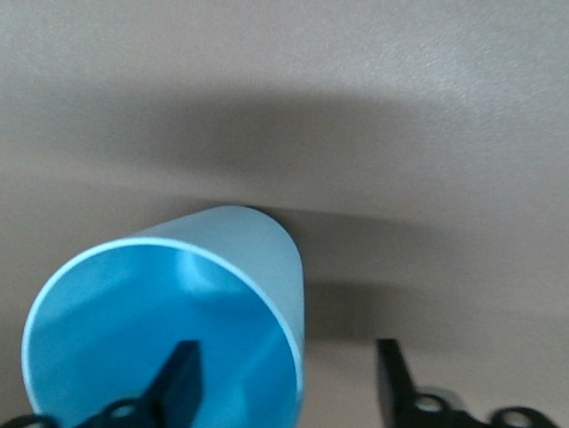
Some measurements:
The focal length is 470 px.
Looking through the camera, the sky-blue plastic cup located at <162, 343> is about 18.9 cm away.
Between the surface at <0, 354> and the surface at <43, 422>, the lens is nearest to the surface at <43, 422>.
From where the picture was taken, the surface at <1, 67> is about 20.2 cm away.
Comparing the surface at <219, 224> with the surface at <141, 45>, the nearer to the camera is the surface at <219, 224>.
